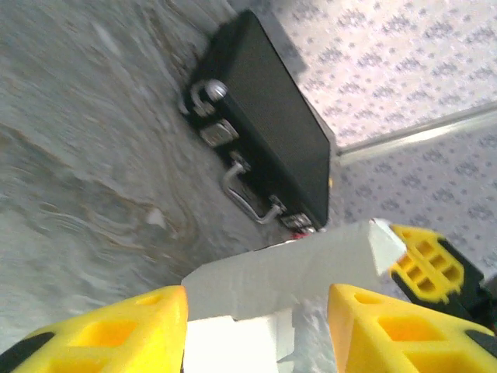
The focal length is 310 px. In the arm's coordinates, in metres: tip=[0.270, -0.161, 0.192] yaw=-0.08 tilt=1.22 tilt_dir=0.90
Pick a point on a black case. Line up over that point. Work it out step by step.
Black case: pixel (244, 102)
Where the gripper would land: (9, 315)
Error right in the picture ≈ 0.140 m
Error up in the picture ≈ 0.232 m
Picture right, in the arm's axes = (cos(yaw), sin(yaw)) = (cos(-0.08), sin(-0.08)) = (0.997, -0.080)
Picture up, in the arm's axes = (-sin(yaw), cos(yaw)) = (0.080, 0.997)
Move = error right × picture right + error up × picture up = 0.140 × (0.997, -0.080) + 0.232 × (0.080, 0.997) = (0.158, 0.220) m
Goal = tip + move = (0.270, -0.161) + (0.158, 0.220) = (0.428, 0.059) m
Length of the move = √(0.158² + 0.220²) = 0.271 m
Lined up before moving (within 0.02 m)? 0.271 ≥ 0.02, so no
